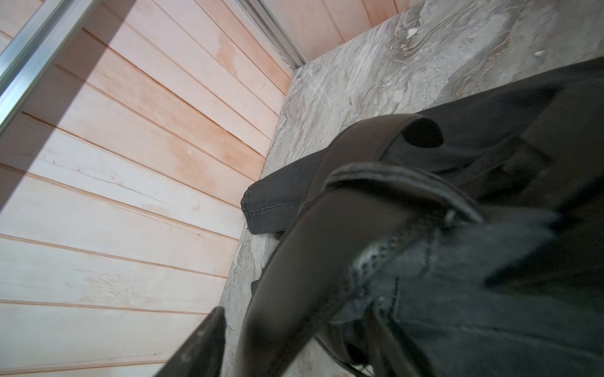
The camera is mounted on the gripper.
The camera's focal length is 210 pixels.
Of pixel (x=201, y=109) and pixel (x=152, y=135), pixel (x=152, y=135) is higher.
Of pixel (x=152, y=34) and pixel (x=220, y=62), pixel (x=220, y=62) is lower.
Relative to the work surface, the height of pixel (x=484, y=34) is 0.0 cm.
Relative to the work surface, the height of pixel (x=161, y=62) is 25.3 cm.
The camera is 27.9 cm above the work surface.
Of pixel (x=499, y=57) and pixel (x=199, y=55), pixel (x=199, y=55) is higher.
